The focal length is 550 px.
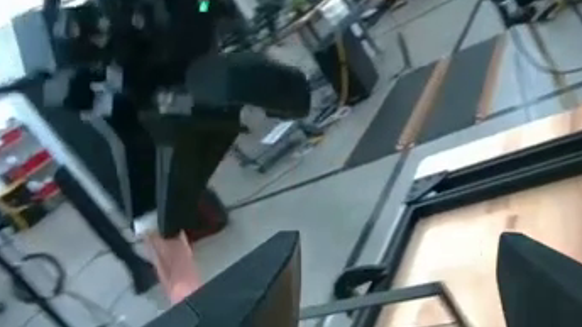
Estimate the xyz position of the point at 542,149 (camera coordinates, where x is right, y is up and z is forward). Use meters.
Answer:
(0.330, 0.018, 0.687)

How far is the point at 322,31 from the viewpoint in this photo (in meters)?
4.61

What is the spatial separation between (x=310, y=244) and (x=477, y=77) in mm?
1546

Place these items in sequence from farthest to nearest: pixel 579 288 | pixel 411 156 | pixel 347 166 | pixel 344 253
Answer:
pixel 347 166 → pixel 411 156 → pixel 344 253 → pixel 579 288

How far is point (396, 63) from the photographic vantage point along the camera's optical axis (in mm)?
4698

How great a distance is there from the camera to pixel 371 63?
4.66m

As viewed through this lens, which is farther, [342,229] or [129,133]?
[342,229]

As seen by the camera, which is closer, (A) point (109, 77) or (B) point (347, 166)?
(A) point (109, 77)

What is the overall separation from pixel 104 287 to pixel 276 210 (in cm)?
137.1

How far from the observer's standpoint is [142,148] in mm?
343

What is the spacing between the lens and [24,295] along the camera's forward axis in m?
3.13

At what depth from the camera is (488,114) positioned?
2.86m

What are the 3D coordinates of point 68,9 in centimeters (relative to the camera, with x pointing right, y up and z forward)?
(-10.7, 7.5, 27.7)

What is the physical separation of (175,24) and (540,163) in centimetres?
52.1

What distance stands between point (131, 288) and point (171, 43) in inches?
146.71

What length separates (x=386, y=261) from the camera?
69.3cm

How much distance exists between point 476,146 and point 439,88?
9.586ft

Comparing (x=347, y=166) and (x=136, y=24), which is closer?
(x=136, y=24)

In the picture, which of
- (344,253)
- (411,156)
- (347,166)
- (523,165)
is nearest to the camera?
(523,165)

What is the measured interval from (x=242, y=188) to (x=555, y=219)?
3.86 metres

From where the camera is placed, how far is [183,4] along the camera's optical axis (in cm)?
32.2

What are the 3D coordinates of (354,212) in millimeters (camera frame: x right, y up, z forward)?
(341, -259, 2880)

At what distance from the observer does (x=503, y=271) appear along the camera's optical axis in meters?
0.10
